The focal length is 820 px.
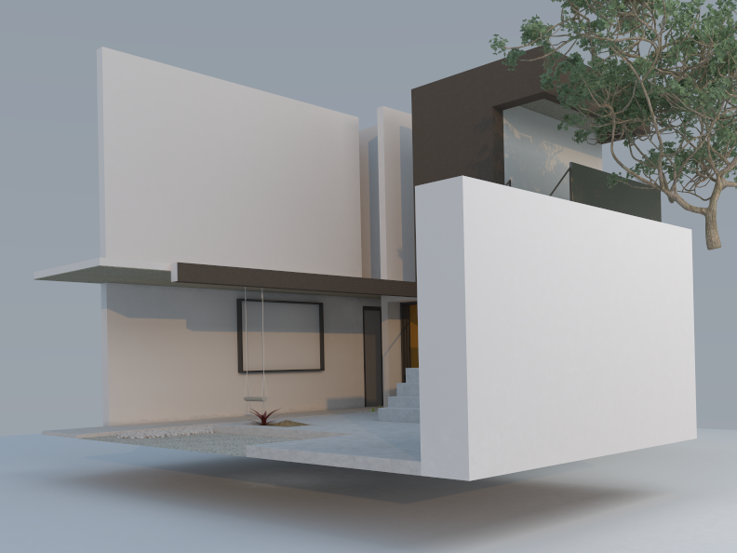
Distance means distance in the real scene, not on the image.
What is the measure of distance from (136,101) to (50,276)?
331 cm

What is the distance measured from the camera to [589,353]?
7.67 m

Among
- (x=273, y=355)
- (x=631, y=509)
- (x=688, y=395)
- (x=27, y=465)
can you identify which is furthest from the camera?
(x=273, y=355)

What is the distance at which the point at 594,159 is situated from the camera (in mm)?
16328

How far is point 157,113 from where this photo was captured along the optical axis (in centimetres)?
1345

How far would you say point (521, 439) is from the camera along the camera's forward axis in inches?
267

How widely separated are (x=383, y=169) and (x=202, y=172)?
3.74 m

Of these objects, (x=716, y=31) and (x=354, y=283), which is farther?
(x=354, y=283)

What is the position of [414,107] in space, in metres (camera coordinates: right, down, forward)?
(0.82, -3.02, 15.18)

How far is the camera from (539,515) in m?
8.13

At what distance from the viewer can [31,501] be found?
9495mm

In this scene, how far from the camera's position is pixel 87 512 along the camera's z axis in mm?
8680

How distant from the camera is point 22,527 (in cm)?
790

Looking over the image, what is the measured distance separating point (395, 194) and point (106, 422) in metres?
7.09

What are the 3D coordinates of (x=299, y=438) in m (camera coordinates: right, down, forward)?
(-0.86, 2.01, 10.06)

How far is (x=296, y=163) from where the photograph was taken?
15.5m

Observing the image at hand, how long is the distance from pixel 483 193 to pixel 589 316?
187cm

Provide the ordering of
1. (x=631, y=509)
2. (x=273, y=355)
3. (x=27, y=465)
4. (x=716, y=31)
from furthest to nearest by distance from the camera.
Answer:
1. (x=273, y=355)
2. (x=27, y=465)
3. (x=716, y=31)
4. (x=631, y=509)

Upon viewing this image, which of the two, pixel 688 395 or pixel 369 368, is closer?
pixel 688 395

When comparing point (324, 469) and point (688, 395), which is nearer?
point (688, 395)

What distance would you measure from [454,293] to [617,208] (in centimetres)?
883

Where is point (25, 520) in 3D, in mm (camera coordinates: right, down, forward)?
(-3565, 2528, 8241)

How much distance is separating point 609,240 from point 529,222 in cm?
139
